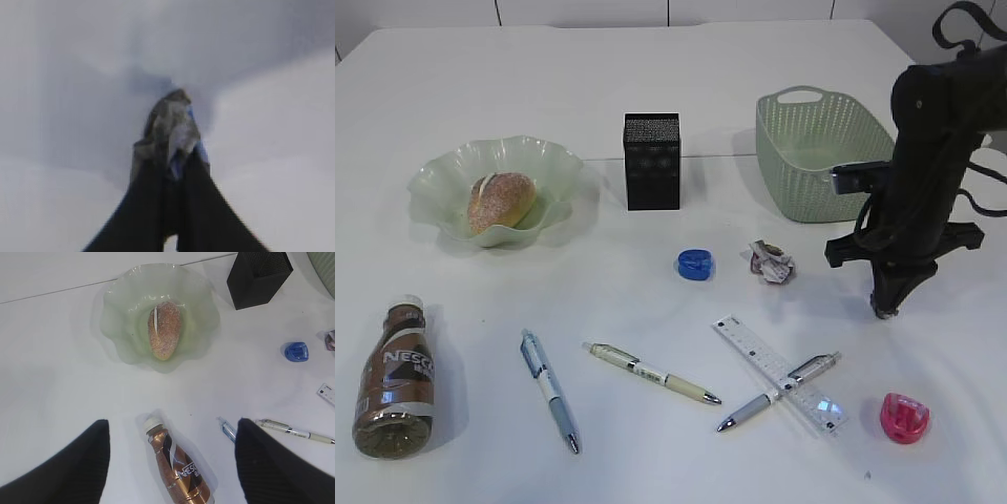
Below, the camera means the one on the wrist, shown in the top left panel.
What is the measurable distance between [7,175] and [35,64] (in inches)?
1.48

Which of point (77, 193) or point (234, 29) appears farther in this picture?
point (77, 193)

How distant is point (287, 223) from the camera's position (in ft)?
0.499

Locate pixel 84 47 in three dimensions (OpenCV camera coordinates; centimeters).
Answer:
(-2.3, -2.2, 12.1)

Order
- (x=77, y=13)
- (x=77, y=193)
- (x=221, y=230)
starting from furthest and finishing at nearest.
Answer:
(x=77, y=193) → (x=77, y=13) → (x=221, y=230)

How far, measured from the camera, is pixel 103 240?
0.270 feet

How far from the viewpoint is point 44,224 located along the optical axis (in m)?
0.147

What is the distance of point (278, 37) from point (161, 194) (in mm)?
56

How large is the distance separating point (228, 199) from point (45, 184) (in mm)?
58

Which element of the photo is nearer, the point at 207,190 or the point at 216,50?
the point at 207,190

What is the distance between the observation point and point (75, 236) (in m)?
0.150

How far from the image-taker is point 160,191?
0.328ft

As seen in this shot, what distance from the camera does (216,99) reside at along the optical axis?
0.131 meters

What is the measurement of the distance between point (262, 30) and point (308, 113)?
0.099ft

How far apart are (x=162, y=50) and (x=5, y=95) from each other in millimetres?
46

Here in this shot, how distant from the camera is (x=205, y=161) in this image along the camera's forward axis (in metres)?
0.135

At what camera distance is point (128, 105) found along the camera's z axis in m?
0.130

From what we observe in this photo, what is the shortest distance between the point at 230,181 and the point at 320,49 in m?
0.049

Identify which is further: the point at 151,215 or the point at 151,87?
the point at 151,87

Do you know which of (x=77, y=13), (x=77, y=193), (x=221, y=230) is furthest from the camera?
(x=77, y=193)

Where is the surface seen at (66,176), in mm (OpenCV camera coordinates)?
(-31, 15, 140)

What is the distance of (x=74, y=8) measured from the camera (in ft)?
0.382

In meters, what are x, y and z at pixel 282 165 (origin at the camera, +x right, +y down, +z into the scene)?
(0.036, 0.012, 0.142)
